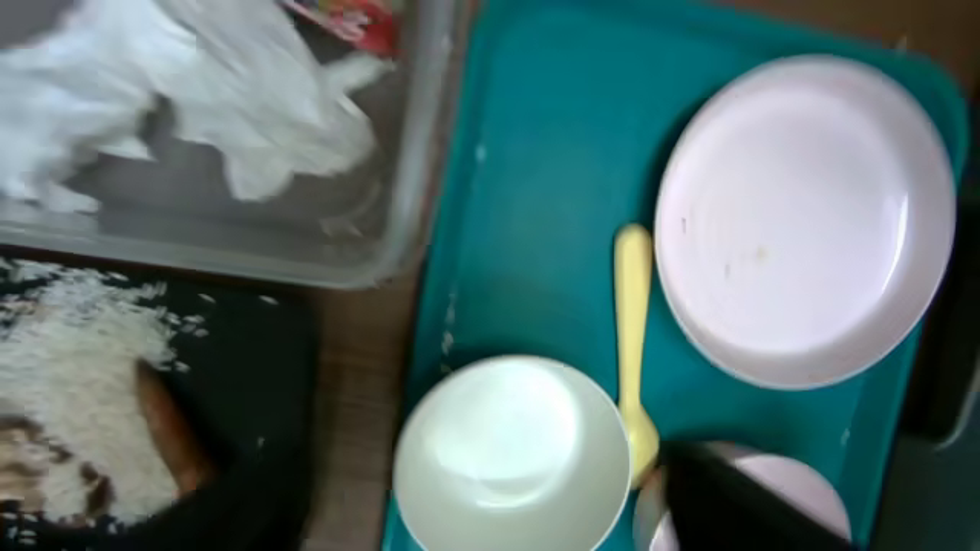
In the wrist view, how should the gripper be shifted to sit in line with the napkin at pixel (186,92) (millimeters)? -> left 146 mm, up 48 mm
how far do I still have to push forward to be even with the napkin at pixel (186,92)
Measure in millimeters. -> 180 mm
